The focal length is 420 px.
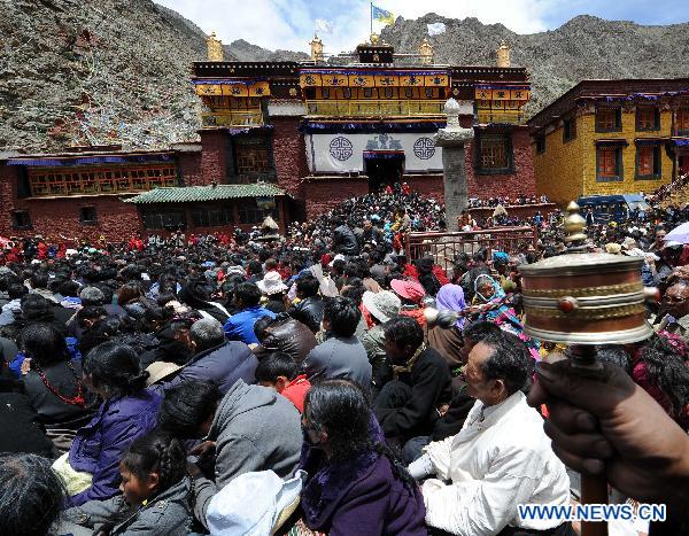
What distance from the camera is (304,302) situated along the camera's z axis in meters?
5.89

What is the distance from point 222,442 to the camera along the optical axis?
8.38ft

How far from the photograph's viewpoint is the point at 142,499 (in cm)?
247

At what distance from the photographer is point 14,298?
714cm

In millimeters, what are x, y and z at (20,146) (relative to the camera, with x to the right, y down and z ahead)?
(-25242, -9471, 32594)

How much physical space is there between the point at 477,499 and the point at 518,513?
0.74ft

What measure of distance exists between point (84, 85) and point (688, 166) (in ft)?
167

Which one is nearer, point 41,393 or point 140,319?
point 41,393

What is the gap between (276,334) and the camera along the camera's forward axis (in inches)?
171

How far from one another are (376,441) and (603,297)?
56.0 inches

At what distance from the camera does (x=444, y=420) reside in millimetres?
3094

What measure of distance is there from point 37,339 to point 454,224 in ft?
39.6

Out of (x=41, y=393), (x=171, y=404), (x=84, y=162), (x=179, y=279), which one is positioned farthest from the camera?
(x=84, y=162)

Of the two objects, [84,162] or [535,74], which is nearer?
[84,162]

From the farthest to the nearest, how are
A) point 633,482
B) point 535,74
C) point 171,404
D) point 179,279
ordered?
point 535,74
point 179,279
point 171,404
point 633,482

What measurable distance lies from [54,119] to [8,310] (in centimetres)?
3737

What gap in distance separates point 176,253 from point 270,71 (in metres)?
14.9

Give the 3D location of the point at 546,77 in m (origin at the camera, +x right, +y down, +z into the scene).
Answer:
(28.90, -27.33, 60.06)

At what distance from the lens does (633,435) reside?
1236 mm

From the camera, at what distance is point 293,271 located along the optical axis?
33.9ft

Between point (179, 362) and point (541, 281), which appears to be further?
point (179, 362)

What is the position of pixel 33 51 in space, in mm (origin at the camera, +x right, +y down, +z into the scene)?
(-30218, -21114, 40750)

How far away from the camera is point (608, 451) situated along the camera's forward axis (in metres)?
1.28
